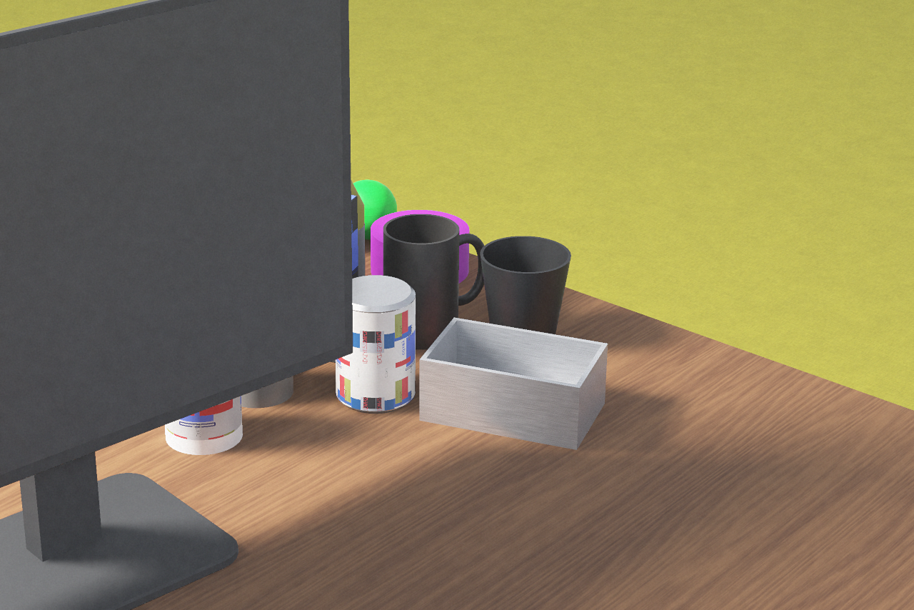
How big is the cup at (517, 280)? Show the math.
True span: about 8.0 cm
Opposite edges: (483, 274), (564, 288)
Apparent span = sqrt((564 - 483)^2 + (288 - 274)^2) = 82 px
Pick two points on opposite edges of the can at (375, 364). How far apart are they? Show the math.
True span: about 12.7 cm
Opposite edges: (375, 275), (375, 413)
Apparent span = 413 - 275 = 138 px
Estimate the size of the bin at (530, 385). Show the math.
True span: about 17.4 cm
Opposite edges: (420, 367), (604, 398)
Apparent span = sqrt((604 - 420)^2 + (398 - 367)^2) = 187 px
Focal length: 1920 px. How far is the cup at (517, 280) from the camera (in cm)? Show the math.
Distance = focal length * true span / apparent span = 1920 * 8.0 / 82 = 187.3 cm
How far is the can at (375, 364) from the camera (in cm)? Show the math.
Distance = focal length * true span / apparent span = 1920 * 12.7 / 138 = 176.7 cm
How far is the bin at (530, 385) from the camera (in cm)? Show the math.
Distance = focal length * true span / apparent span = 1920 * 17.4 / 187 = 178.7 cm
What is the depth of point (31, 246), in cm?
140.4
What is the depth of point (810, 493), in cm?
165.1
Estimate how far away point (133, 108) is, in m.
1.423
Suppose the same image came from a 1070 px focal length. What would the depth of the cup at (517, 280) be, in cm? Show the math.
Distance = focal length * true span / apparent span = 1070 * 8.0 / 82 = 104.4 cm
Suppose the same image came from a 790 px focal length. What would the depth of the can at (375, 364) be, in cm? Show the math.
Distance = focal length * true span / apparent span = 790 * 12.7 / 138 = 72.7 cm
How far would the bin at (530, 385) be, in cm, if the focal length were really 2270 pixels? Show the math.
Distance = focal length * true span / apparent span = 2270 * 17.4 / 187 = 211.2 cm
